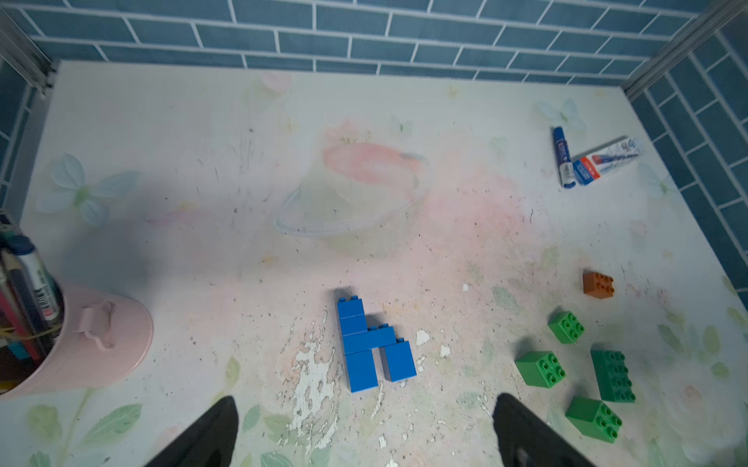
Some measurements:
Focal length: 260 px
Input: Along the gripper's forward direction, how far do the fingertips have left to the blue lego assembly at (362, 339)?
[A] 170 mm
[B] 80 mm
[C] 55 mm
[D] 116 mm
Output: A
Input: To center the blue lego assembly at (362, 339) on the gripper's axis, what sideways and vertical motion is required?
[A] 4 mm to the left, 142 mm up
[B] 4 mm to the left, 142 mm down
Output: B
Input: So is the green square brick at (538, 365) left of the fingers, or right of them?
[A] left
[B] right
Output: B
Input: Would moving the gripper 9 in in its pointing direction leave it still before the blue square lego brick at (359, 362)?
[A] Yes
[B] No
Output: B
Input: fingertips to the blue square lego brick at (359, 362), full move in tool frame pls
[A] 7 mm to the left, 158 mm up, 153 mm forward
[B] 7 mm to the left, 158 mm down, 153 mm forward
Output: B
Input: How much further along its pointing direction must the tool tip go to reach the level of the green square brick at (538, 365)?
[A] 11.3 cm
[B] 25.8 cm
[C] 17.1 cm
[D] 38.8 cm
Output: C
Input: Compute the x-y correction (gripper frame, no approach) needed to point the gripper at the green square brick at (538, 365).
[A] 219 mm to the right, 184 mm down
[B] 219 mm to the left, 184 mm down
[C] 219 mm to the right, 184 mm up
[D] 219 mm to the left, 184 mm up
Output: A
